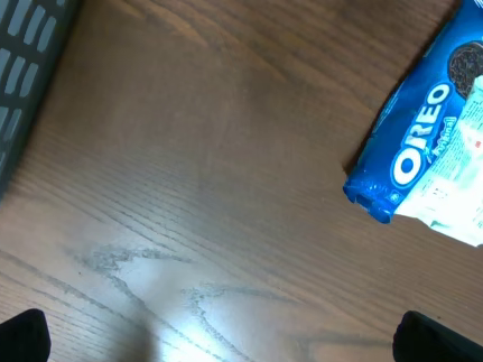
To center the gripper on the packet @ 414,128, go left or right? right
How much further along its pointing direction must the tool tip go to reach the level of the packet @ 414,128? 8.5 in
